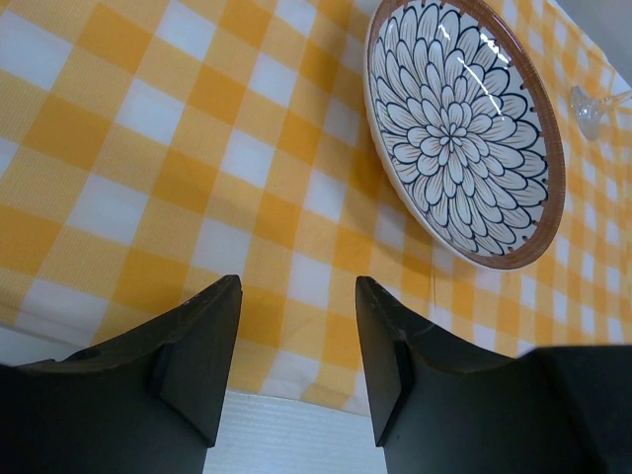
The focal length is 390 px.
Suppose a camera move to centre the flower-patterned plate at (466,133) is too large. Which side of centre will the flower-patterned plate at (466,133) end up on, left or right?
left
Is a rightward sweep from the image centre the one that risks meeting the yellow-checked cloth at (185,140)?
no
